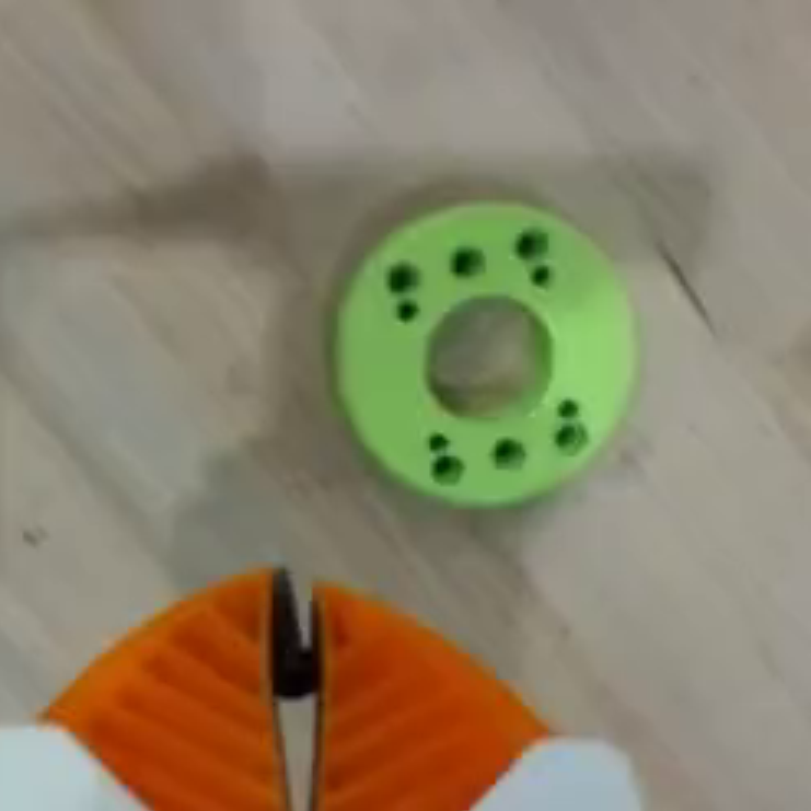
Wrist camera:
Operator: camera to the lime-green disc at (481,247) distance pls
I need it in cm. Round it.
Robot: 34 cm.
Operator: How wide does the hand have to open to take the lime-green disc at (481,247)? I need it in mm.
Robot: 88 mm.
